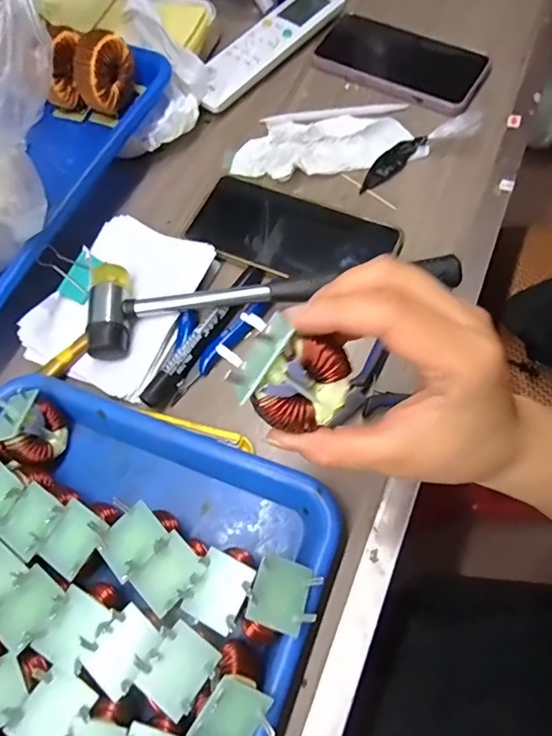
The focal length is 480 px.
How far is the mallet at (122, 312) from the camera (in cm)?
35.1
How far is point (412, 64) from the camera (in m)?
0.456
